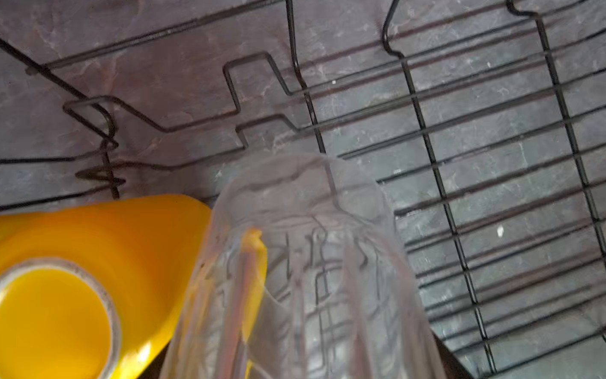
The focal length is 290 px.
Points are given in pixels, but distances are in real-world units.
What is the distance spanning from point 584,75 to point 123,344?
358 mm

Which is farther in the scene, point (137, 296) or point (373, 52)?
point (373, 52)

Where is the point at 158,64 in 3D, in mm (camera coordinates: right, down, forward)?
(-113, -92, 222)

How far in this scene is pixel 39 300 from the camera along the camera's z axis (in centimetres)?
10.2

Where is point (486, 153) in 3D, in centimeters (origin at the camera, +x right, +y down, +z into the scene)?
(15.1, -2.8, 23.7)

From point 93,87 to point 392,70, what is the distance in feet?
0.774

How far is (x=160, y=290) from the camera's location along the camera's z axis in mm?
116

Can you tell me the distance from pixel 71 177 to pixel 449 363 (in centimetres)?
26.6

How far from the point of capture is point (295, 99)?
227 mm

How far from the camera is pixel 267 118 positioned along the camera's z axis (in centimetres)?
22.7

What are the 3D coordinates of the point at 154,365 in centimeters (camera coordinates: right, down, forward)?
(-3.9, 4.3, 7.8)

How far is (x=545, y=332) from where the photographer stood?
245 millimetres

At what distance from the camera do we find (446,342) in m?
0.241

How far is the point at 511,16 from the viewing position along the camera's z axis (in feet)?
0.770

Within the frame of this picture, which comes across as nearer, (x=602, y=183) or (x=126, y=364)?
(x=126, y=364)

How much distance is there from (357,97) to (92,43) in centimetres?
21.1

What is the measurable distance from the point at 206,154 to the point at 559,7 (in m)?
0.313

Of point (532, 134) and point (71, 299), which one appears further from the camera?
point (532, 134)

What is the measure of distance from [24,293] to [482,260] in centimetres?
28.2

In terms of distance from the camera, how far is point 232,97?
225 millimetres

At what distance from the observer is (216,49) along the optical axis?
22.3 cm
